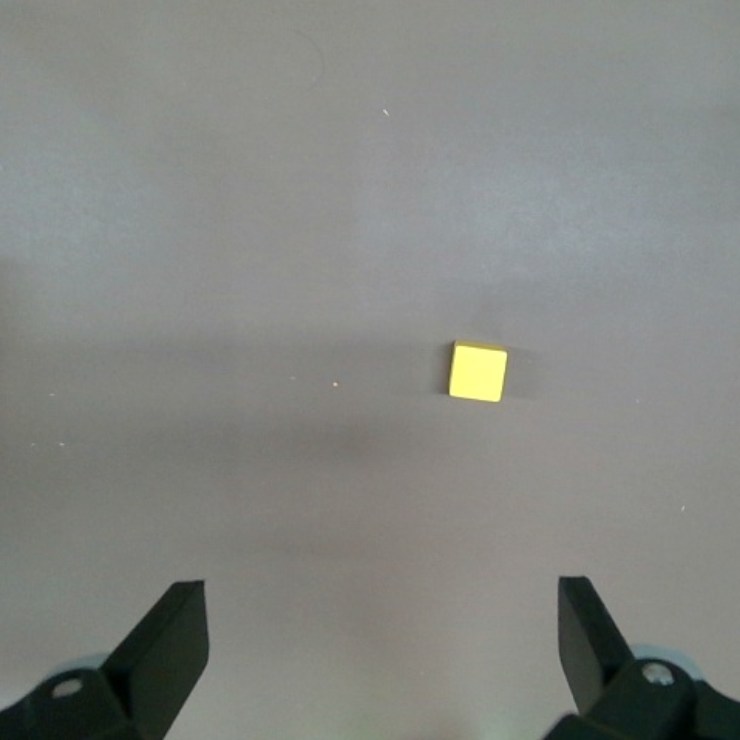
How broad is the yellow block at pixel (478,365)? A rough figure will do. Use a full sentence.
The real-world width of the yellow block at pixel (478,365) is close to 0.05 m.
